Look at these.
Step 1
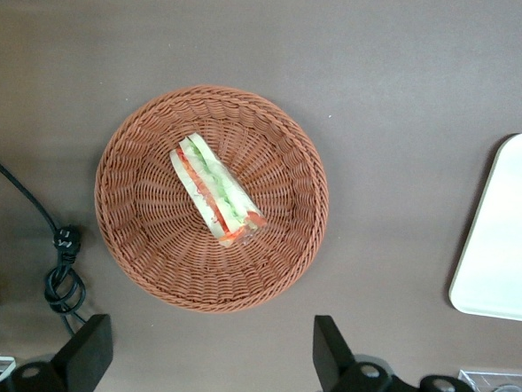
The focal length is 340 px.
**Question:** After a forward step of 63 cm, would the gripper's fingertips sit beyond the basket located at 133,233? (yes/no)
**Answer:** yes

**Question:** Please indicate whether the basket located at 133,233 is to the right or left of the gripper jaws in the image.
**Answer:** left

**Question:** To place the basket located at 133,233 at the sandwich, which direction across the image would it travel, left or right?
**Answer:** right

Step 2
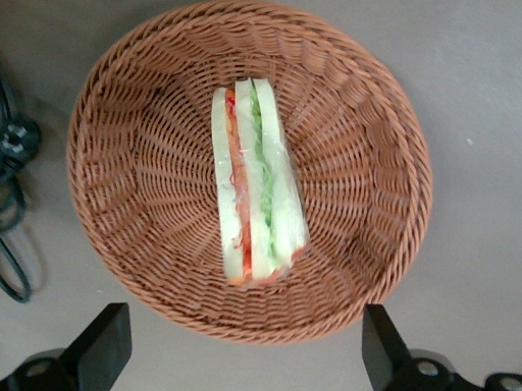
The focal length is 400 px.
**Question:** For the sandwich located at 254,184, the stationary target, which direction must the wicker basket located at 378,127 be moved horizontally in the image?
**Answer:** left

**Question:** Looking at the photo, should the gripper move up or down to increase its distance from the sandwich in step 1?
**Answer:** down

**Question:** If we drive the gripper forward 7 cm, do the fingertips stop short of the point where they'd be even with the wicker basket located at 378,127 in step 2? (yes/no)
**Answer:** yes

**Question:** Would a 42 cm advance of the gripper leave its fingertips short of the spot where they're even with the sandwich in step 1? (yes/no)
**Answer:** no

